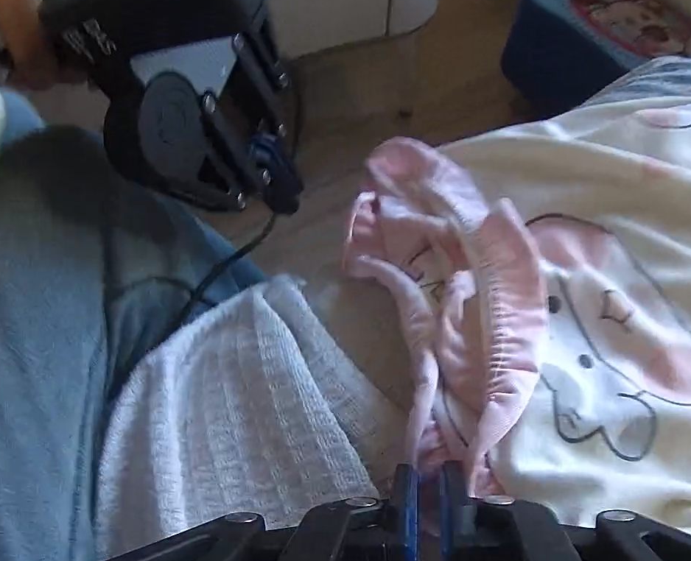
How much is the distance from pixel (387, 221) to pixel (369, 474)? (Unit: m)
0.106 m.
How much is the distance from pixel (482, 307) to pixel (26, 308)? (Unit: m)
0.164 m.
How much is the distance from pixel (314, 95) to pixel (140, 115)? (Unit: m)
0.688 m.
Report the depth value at pixel (26, 308). (Unit: m)
0.178 m.
Where along the depth axis is pixel (54, 360), counting from the camera? (Unit: m)
0.181 m.
Would you say pixel (314, 95) or pixel (140, 115) is farther from the camera?
Pixel (314, 95).
Which is nearer in depth, pixel (369, 474) or pixel (387, 221)?
Pixel (369, 474).
